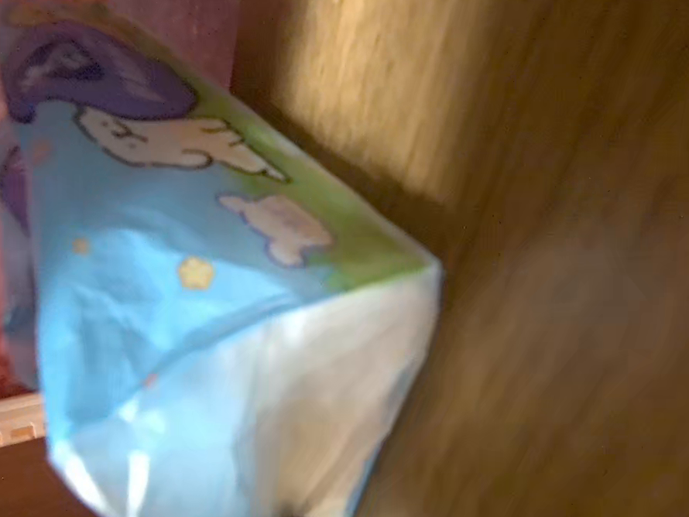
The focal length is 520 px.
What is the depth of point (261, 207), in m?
0.084
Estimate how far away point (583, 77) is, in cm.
6.5
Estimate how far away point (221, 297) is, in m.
0.072
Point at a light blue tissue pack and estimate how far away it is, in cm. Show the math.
Position in the image: (216, 227)
Edges: (48, 455), (294, 146)
Span in pixels = √((294 − 48)² + (455 − 146)²) = 395 px
Real span ≈ 6.2 cm
Distance from the camera = focal length × real span / span in pixels = 520 × 6.2 / 395 = 8.2 cm
